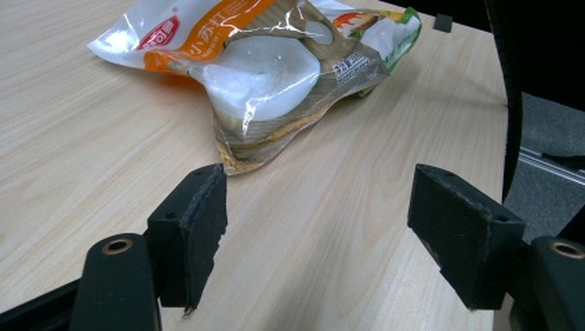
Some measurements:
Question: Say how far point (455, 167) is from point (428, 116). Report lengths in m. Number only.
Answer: 0.056

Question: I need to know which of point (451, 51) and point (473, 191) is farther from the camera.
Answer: point (451, 51)

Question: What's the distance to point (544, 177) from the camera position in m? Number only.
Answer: 1.083

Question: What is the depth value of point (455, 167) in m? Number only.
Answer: 0.214

